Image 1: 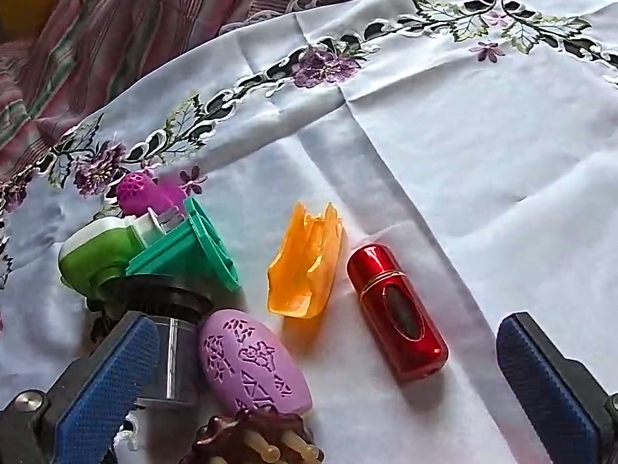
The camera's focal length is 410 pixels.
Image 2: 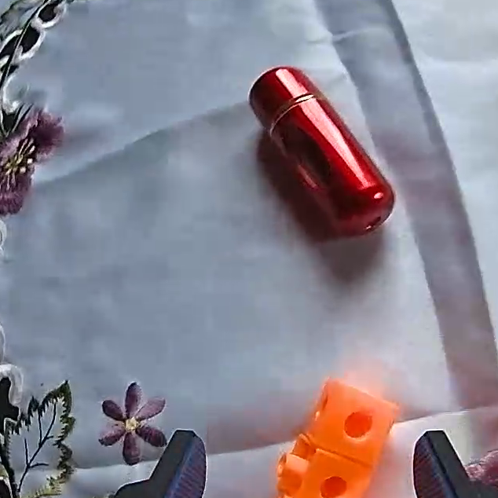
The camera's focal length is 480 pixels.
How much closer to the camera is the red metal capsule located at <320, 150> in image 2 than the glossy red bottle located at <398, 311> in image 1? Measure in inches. 1.0 inches
